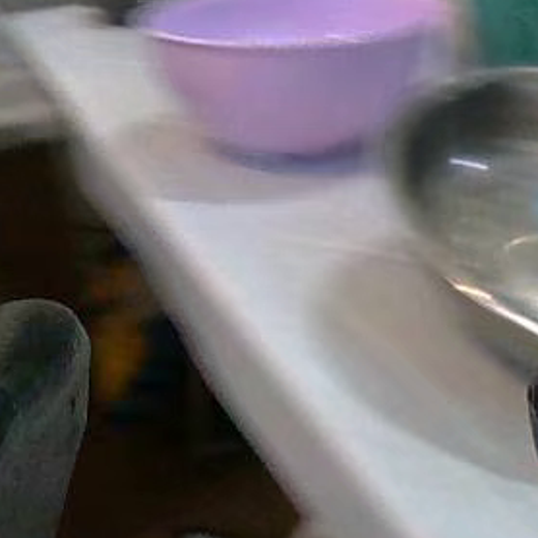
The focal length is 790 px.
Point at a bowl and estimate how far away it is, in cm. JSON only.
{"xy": [293, 66], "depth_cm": 31.6}
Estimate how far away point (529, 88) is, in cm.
28.8
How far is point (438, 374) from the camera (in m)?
0.226
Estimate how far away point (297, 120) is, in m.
0.339
